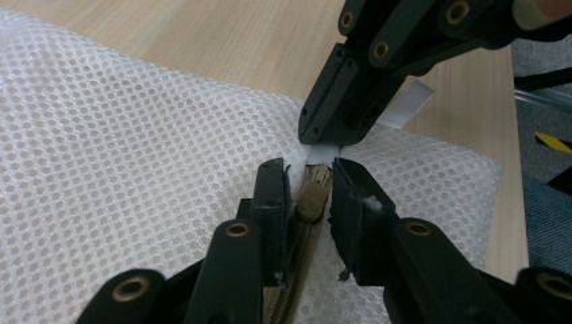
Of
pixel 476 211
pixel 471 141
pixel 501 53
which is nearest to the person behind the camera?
pixel 476 211

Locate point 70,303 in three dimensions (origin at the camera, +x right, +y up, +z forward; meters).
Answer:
(-0.069, -0.045, 0.093)

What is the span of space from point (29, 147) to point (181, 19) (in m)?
0.099

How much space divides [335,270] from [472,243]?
0.055m

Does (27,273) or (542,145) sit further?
(542,145)

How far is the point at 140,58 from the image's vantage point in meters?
0.147

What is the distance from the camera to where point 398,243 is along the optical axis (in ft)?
0.207

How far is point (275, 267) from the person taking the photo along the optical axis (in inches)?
2.69

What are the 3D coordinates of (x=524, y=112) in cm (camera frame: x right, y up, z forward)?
(90.0, 18.7, 109.8)

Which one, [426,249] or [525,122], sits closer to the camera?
[426,249]

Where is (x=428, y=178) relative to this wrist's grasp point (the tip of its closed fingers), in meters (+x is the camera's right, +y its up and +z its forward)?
(0.047, 0.001, 0.003)

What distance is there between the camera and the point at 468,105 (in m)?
0.150

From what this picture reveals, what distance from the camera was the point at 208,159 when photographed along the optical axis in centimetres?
11.9

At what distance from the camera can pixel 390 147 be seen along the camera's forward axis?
12.3 cm

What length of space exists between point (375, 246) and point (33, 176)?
0.413 ft

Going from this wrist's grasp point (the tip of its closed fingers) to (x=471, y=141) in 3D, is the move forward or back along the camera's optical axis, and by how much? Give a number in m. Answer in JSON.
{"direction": "forward", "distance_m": 0.026}

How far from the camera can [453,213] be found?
111mm

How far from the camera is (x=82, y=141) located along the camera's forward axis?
118mm

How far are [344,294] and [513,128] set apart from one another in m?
0.123

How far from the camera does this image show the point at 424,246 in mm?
60

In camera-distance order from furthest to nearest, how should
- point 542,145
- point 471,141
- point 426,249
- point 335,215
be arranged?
point 542,145 > point 471,141 > point 335,215 > point 426,249

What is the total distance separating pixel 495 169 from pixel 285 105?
0.090m

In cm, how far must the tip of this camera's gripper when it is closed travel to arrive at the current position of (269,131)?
2.9

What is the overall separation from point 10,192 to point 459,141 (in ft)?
0.614

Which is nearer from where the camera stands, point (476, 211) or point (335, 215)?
point (335, 215)

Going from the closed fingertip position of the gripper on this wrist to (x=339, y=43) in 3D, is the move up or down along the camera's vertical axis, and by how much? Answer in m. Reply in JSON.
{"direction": "up", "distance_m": 0.048}

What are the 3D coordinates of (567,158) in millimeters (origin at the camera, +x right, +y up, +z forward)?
(986, 13, 1020)
